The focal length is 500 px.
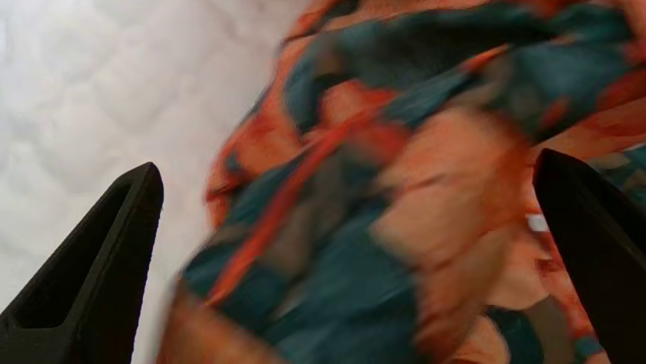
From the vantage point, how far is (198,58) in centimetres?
36.6

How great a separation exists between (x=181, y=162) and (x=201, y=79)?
0.207 ft

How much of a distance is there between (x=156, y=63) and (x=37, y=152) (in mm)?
107

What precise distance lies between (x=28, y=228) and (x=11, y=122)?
0.08 metres

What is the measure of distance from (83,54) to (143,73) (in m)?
0.05

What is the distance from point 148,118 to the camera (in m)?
0.36

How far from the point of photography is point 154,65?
1.197ft

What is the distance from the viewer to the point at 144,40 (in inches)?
14.53

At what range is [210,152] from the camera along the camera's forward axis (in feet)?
1.15

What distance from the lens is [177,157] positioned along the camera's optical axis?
1.148 ft

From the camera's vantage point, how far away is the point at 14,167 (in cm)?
34.9

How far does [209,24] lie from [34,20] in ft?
0.44

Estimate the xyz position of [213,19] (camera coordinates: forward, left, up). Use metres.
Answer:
(0.372, 0.082, 0.120)

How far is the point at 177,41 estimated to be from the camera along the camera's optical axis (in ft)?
1.21

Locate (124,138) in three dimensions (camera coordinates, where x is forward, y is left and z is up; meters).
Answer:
(0.354, 0.142, 0.031)

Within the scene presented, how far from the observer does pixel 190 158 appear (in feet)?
1.15

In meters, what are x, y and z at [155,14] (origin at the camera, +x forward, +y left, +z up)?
(0.373, 0.126, 0.126)
